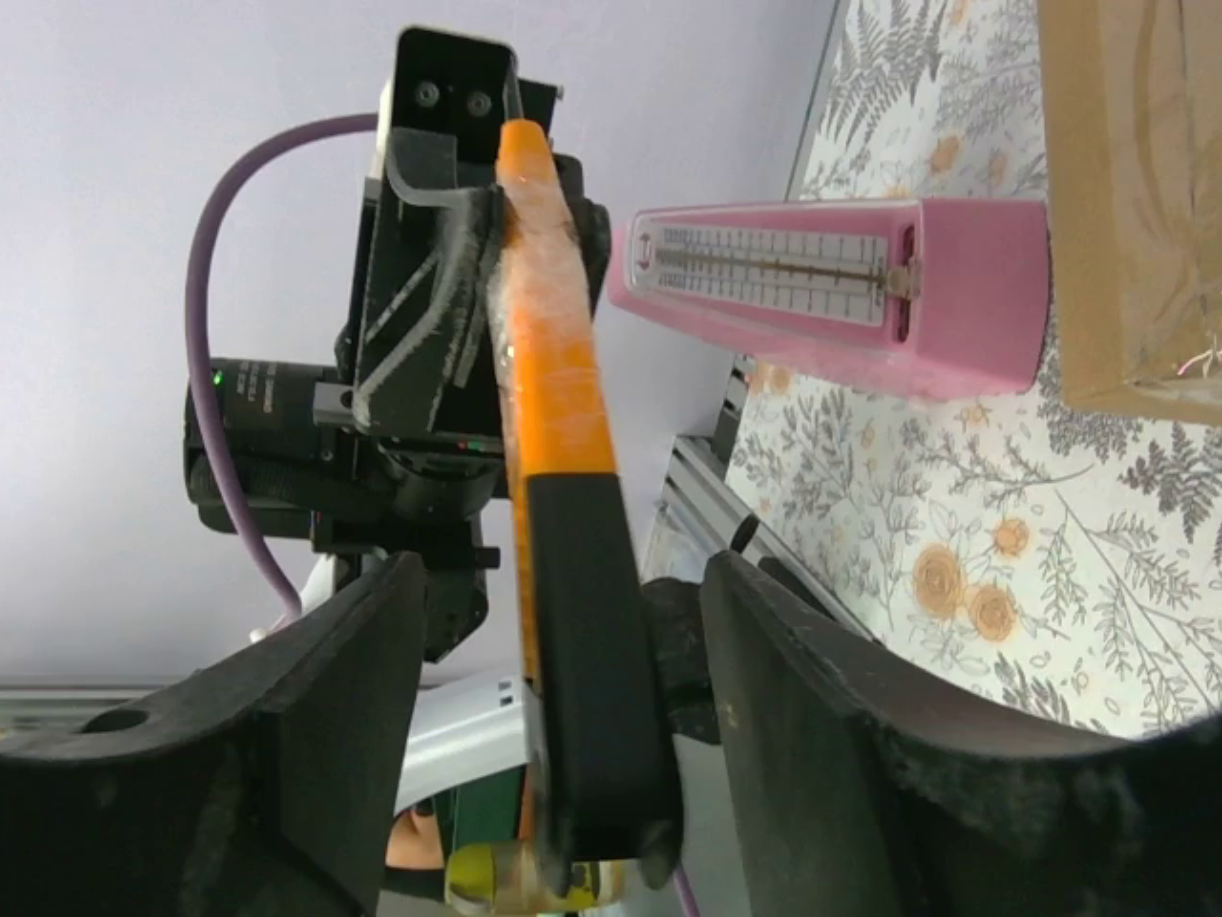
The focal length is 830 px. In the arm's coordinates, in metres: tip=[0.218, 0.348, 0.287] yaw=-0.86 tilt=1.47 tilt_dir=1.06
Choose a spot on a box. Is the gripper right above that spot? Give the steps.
Box: at (1203, 90)
Where the gripper would land: right of the image
Offset right in the image ≈ 0.031 m, ignoring height (the point only appears left of the landing spot because of the viewpoint)
Offset up in the image ≈ 0.122 m
Image right, in the arm's axes = (cos(yaw), sin(yaw)) = (cos(-0.86), sin(-0.86)) = (0.652, -0.758)
Image up, in the arm's axes = (-sin(yaw), cos(yaw)) = (0.758, 0.652)
Move = offset right · image right + offset up · image up = 0.031 · (0.652, -0.758) + 0.122 · (0.758, 0.652) = (0.113, 0.056) m
Goal = tip + move = (0.218, 0.348) + (0.113, 0.056) = (0.331, 0.404) m
Length of the move = √(0.113² + 0.056²) = 0.126 m
Lined up (within 0.02 m)? 0.126 ≥ 0.02, so no
